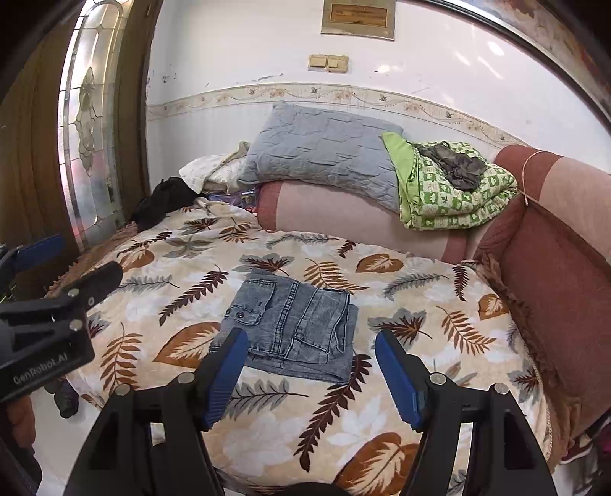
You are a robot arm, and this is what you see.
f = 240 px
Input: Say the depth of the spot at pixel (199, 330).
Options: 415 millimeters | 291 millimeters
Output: 415 millimeters
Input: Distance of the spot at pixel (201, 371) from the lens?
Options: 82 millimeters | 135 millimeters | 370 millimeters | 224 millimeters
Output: 82 millimeters
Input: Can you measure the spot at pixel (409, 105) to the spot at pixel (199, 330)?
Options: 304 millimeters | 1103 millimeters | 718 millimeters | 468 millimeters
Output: 1103 millimeters
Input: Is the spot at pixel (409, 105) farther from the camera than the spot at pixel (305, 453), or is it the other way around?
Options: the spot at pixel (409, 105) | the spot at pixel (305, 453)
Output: the spot at pixel (409, 105)
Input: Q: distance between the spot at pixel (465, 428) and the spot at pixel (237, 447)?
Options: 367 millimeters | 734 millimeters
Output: 367 millimeters
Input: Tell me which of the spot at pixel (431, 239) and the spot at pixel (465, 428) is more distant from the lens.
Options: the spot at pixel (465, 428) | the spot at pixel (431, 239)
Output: the spot at pixel (431, 239)
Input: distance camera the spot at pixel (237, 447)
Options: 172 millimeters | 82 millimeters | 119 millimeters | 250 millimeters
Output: 250 millimeters
